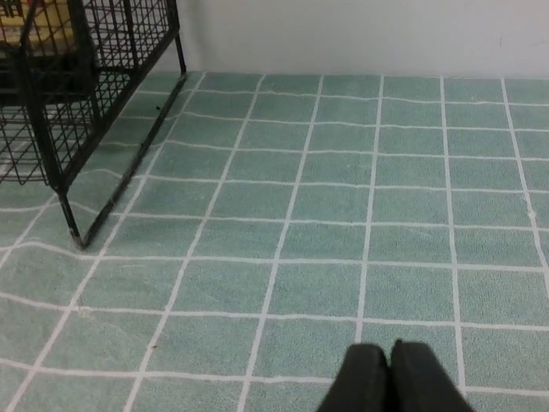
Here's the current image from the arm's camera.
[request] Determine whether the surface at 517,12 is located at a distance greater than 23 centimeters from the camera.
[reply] yes
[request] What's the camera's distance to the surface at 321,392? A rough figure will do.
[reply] Roughly 31 centimeters.
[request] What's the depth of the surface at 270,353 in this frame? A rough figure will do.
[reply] 33 centimeters from the camera.
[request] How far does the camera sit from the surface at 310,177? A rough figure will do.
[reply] Looks like 46 centimeters.
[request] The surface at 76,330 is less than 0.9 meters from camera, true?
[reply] yes
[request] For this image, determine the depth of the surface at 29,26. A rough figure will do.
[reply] Approximately 34 centimeters.
